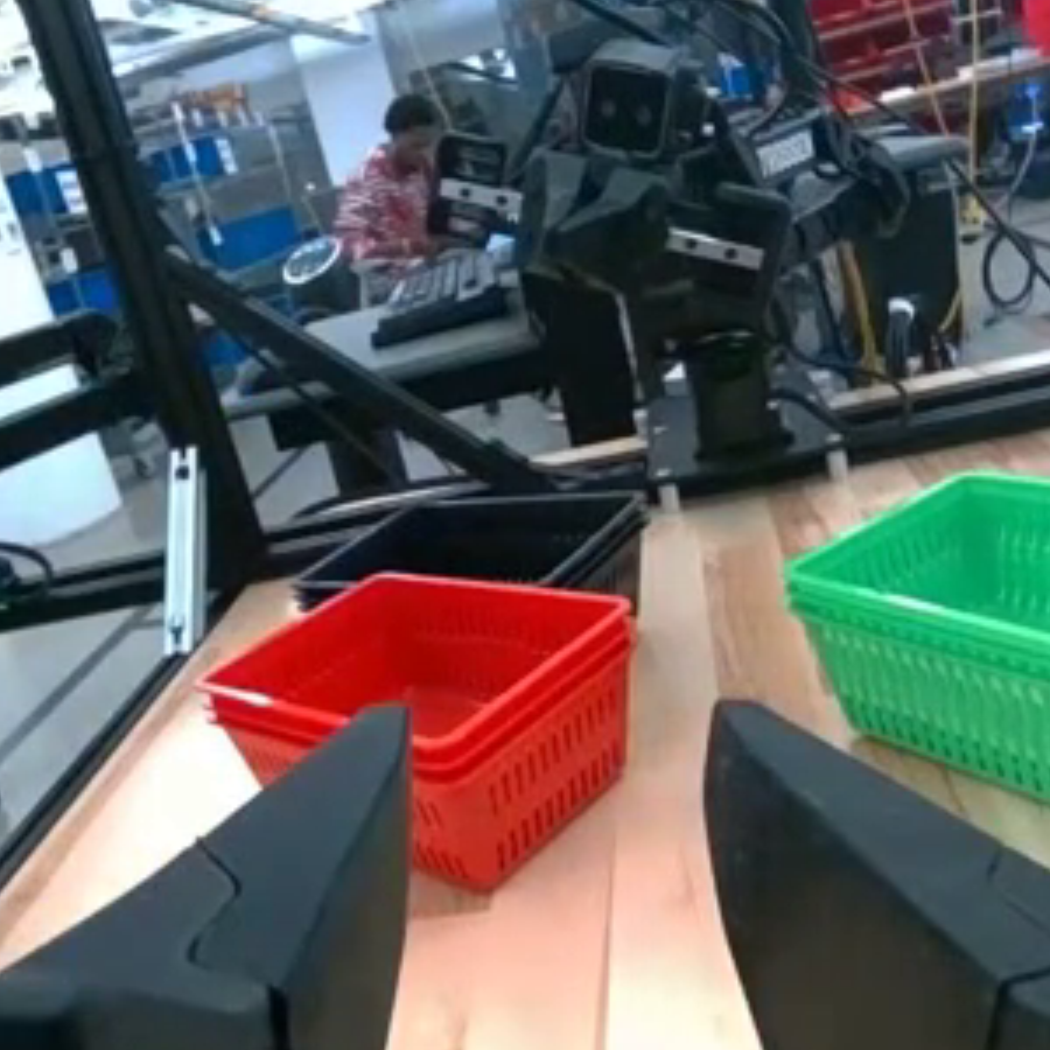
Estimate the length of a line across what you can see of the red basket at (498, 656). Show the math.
True size ≈ 16.4 cm
Edges: (216, 712), (624, 747)
Size in pixels = √((624 − 216)² + (747 − 712)²) = 409 px
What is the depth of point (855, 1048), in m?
0.07
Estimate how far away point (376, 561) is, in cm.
69.9
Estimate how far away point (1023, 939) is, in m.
0.06
